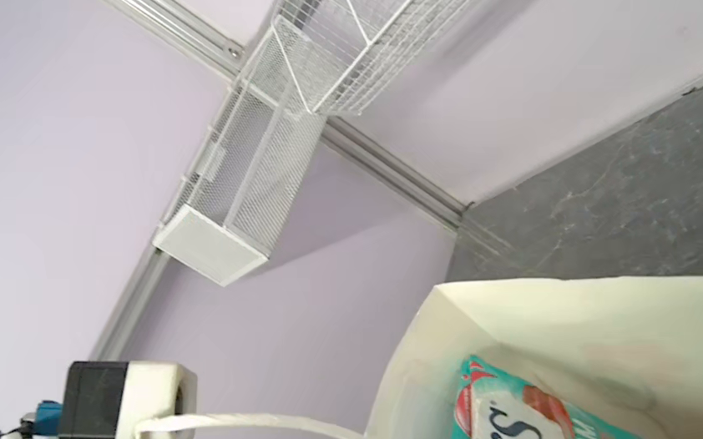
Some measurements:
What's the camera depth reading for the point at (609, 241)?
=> 588 mm
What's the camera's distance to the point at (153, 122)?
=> 733 mm
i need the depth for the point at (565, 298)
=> 209 mm
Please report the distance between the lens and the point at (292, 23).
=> 708 mm
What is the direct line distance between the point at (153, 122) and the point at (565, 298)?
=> 640 mm
